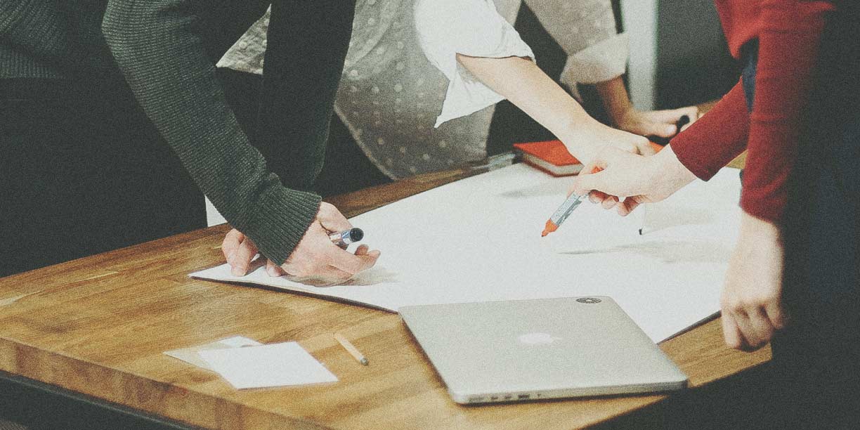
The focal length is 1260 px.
Compute the real length of the closed silver laptop. Measure in meters.
0.3 meters
